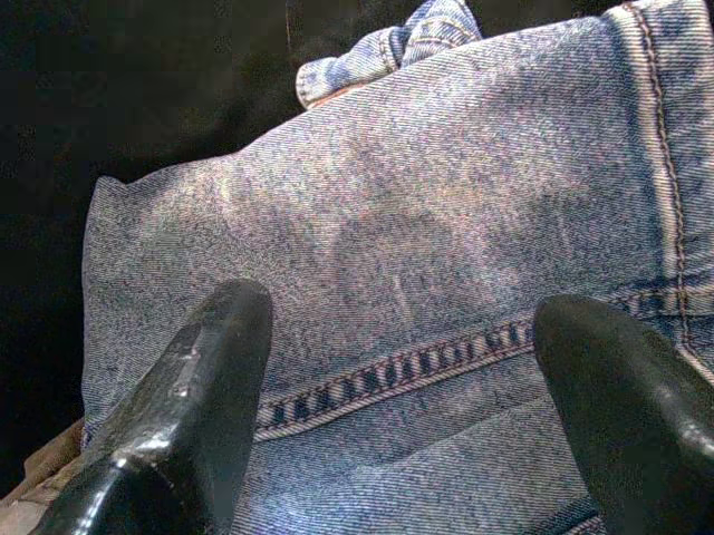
I'd like to know the distance between the surface at (x=469, y=166) and the surface at (x=586, y=108).
[1] 3 cm
[2] 6 cm

[1] 3 cm

I'd like to know the distance between the surface at (x=230, y=126) and the surface at (x=252, y=197). No need to be exact.

3 cm

I'd like to know the distance between the surface at (x=626, y=507) and the surface at (x=224, y=254).
[1] 10 cm
[2] 18 cm

[1] 10 cm

Is the surface at (x=626, y=507) nearer to the camera than the surface at (x=469, y=166), or the other way round?
[1] the surface at (x=469, y=166)
[2] the surface at (x=626, y=507)

[2] the surface at (x=626, y=507)

So which is further, the surface at (x=491, y=457) or the surface at (x=230, y=126)?
[1] the surface at (x=230, y=126)
[2] the surface at (x=491, y=457)

[1] the surface at (x=230, y=126)

Which one is less deep in the scene, the surface at (x=252, y=197) or the surface at (x=586, y=108)?
[1] the surface at (x=252, y=197)
[2] the surface at (x=586, y=108)

[2] the surface at (x=586, y=108)

How much distance separates the camera from the surface at (x=224, y=254)?
[1] 12 cm
[2] 4 cm
[3] 21 cm
[4] 7 cm

[1] 12 cm

